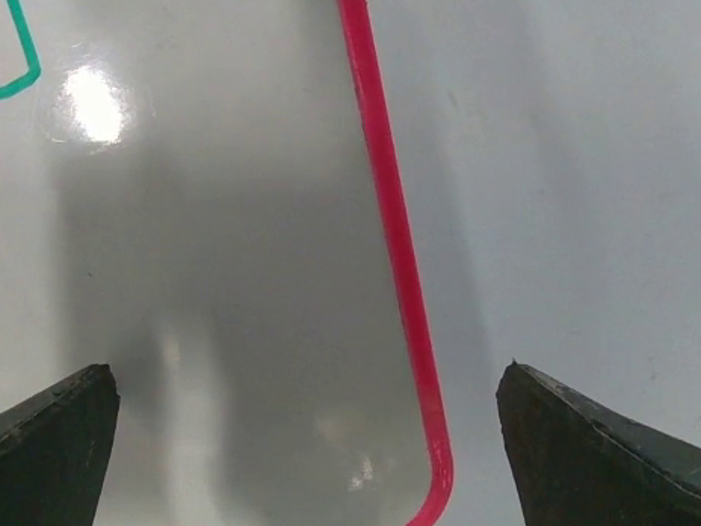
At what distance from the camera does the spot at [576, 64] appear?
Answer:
about 0.292 m
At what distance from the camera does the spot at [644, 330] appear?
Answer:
about 0.227 m
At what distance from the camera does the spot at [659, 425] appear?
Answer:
about 0.211 m
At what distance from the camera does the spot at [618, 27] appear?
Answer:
about 0.303 m
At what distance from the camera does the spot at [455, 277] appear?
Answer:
about 0.239 m
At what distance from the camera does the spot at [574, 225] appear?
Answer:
about 0.250 m
